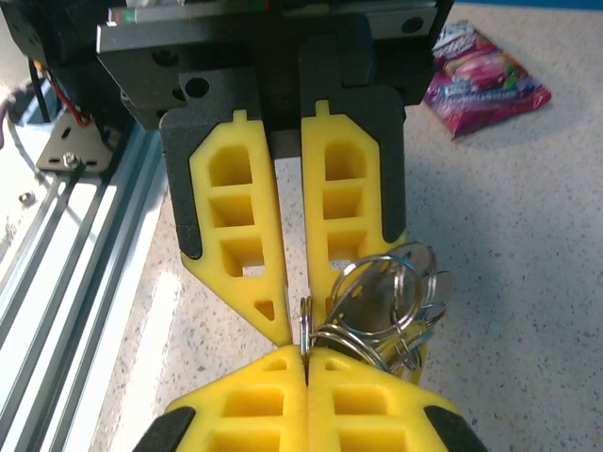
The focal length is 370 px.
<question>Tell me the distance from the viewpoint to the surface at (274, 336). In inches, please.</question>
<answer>3.8</answer>
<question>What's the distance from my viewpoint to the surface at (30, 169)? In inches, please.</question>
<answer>13.6</answer>
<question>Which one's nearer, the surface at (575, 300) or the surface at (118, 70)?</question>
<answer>surface at (118, 70)</answer>
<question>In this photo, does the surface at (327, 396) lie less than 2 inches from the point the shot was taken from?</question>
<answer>no</answer>
